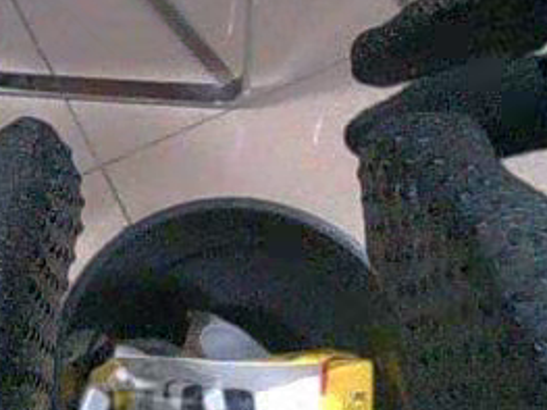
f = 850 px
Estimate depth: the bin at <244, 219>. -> 601 millimetres
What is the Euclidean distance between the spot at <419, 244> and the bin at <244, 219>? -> 516 millimetres
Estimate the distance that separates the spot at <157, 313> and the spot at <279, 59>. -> 362 millimetres
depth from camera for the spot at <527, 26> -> 219 millimetres
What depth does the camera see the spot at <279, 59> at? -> 921 millimetres
